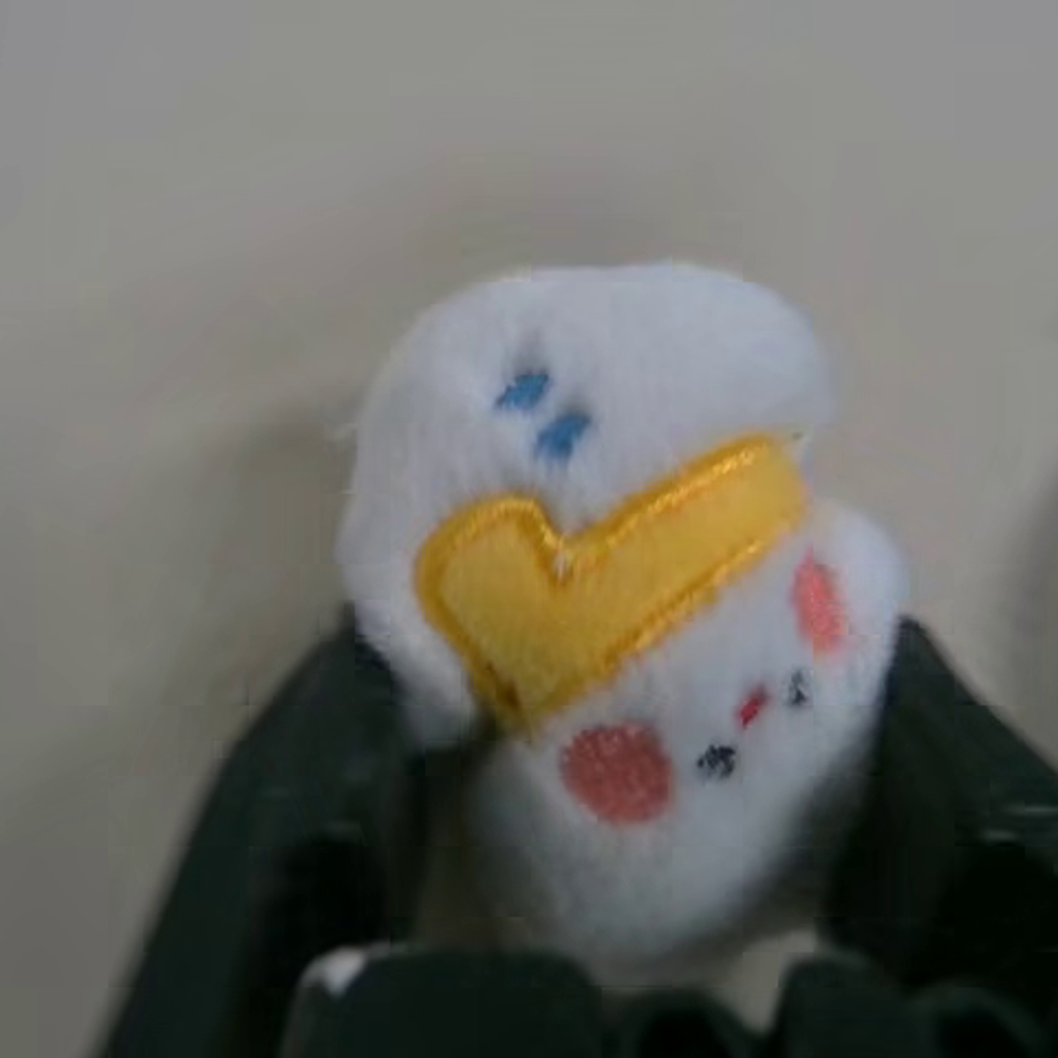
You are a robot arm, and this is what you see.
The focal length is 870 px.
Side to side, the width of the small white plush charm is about 0.047 meters.
